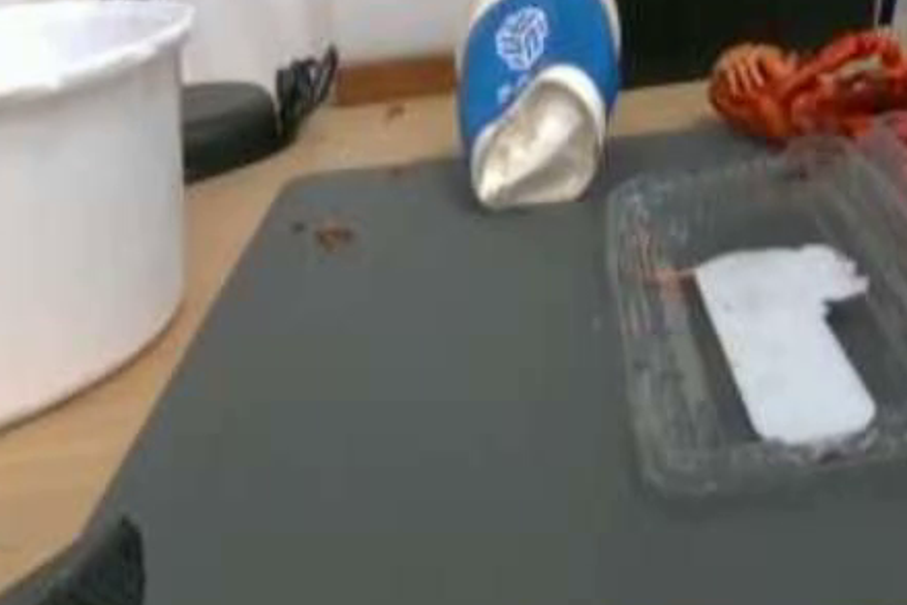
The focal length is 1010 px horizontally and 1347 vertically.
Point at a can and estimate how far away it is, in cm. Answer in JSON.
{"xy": [542, 42], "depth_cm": 51.5}
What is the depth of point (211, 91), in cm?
69.5
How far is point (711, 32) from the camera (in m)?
0.679
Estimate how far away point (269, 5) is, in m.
0.797
